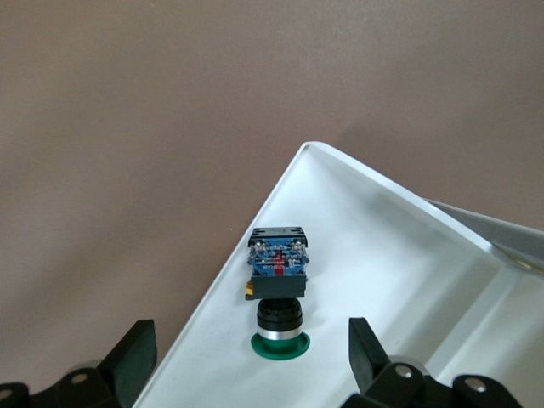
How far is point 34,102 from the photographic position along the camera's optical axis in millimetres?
285

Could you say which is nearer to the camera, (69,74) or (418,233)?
(418,233)

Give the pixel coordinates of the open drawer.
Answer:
(399,280)

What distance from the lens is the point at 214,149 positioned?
29.1 cm

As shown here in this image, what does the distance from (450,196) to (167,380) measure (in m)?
0.283

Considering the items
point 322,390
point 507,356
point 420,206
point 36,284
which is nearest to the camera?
point 420,206

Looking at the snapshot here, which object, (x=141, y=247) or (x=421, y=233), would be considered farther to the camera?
(x=141, y=247)

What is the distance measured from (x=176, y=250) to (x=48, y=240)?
0.398ft

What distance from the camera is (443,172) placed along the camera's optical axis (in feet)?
0.962

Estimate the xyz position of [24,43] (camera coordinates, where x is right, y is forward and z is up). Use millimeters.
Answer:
(-213, 278, 138)

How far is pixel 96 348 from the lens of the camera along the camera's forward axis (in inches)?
12.67

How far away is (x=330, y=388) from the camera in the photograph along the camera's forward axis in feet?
0.798

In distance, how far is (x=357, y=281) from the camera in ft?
0.756

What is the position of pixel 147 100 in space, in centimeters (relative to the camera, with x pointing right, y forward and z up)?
(-11.0, 28.5, 9.1)

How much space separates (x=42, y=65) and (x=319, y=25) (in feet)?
0.783

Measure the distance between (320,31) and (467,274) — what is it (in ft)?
0.722

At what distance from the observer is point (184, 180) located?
0.968 feet

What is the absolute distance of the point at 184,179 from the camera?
295mm
